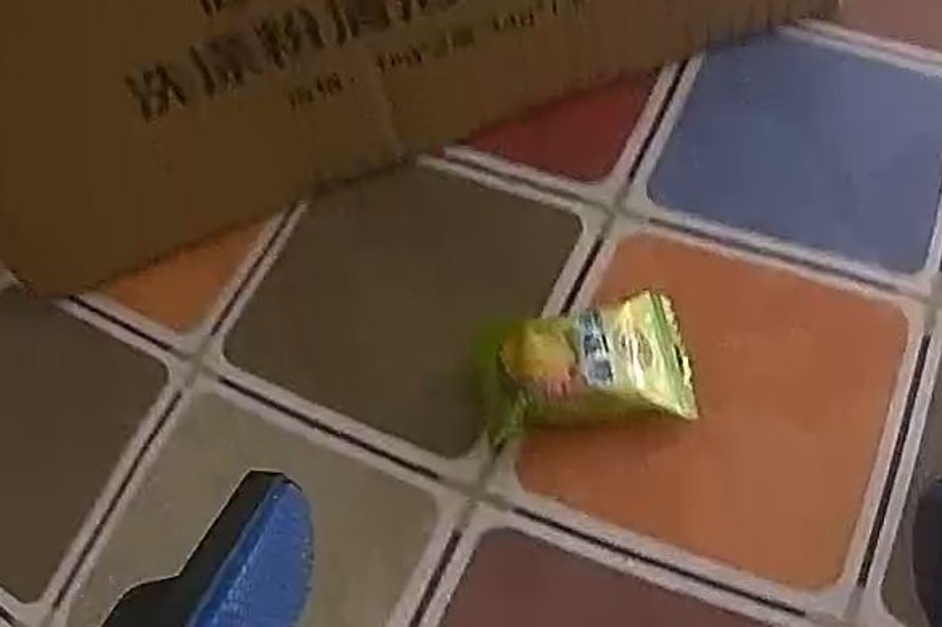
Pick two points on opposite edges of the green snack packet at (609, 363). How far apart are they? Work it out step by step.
Actual size ≈ 4.2 cm
Edge pixels: (480, 380), (687, 354)
Apparent size = √((687 - 480)² + (380 - 354)²) = 209 px
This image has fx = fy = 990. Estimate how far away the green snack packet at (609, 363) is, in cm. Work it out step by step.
Distance = focal length · actual size / apparent size = 990 · 4.2 / 209 = 19.9 cm
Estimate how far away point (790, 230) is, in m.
0.223
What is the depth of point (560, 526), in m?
0.185
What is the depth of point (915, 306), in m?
0.208
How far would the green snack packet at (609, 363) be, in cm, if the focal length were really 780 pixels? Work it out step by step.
Distance = focal length · actual size / apparent size = 780 · 4.2 / 209 = 15.7 cm
